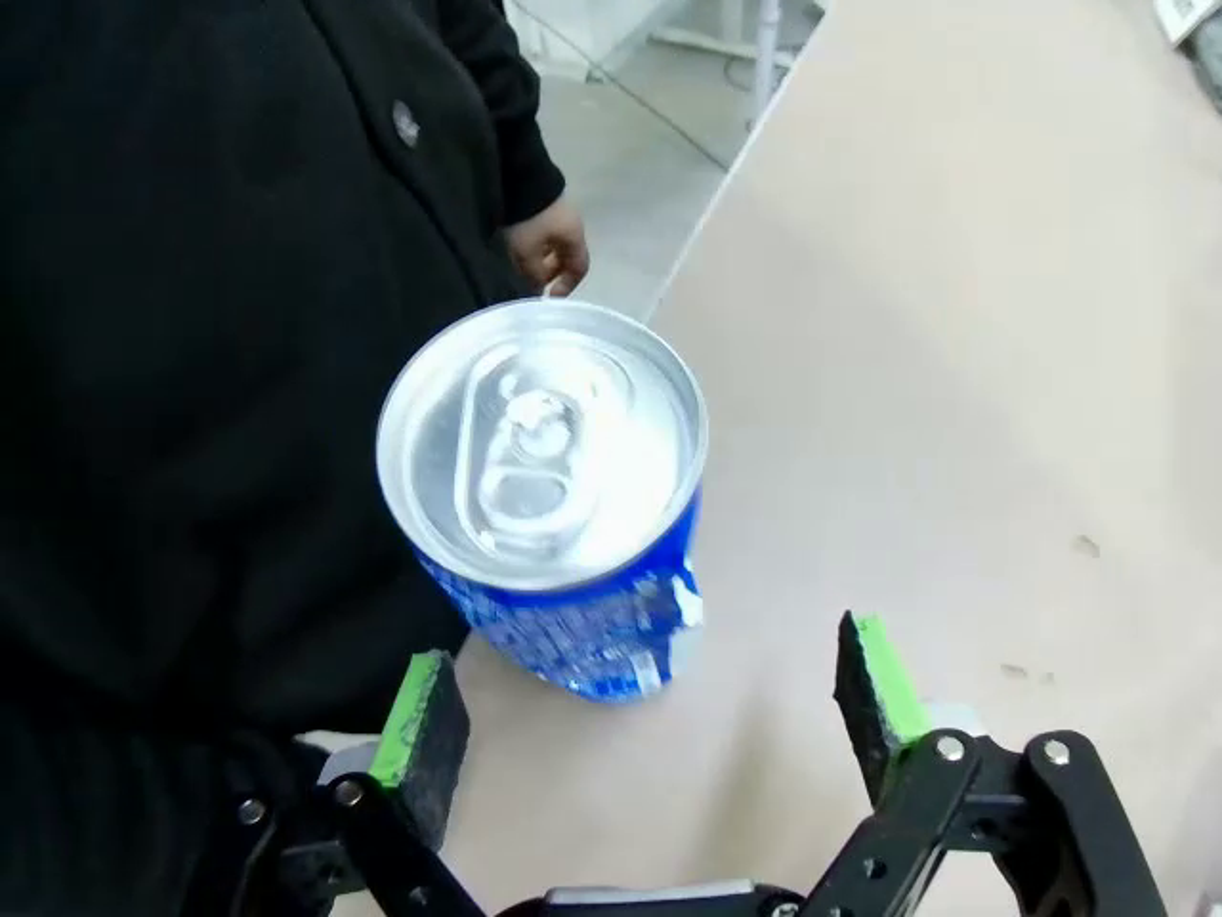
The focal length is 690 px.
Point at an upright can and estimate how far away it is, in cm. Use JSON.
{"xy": [545, 499], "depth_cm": 10.1}
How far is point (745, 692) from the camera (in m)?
0.206
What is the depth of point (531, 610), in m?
0.101
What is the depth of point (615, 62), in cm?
178.1
